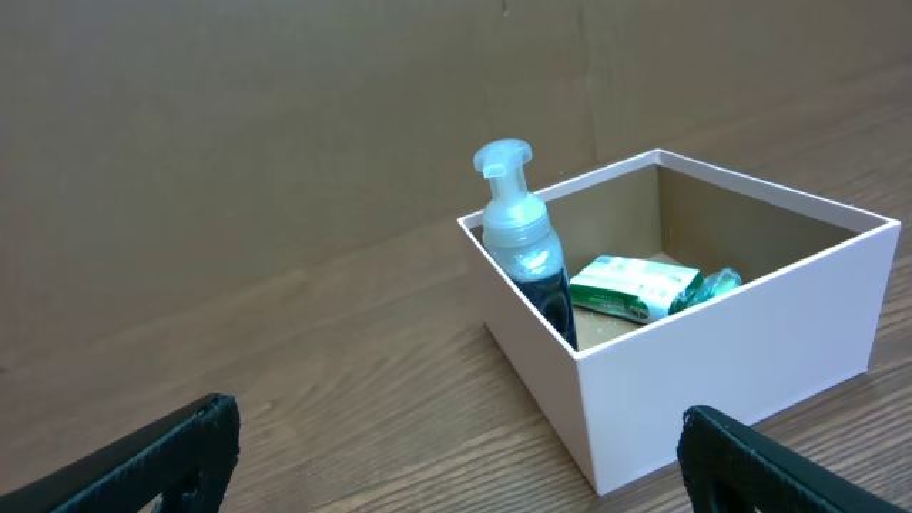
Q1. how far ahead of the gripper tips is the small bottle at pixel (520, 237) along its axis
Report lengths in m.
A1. 0.187 m

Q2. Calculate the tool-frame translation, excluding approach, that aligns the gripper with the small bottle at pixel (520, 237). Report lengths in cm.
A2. 3.8 cm right; 4.0 cm down

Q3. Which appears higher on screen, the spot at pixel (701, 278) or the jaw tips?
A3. the spot at pixel (701, 278)

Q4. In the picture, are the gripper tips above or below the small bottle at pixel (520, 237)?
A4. below

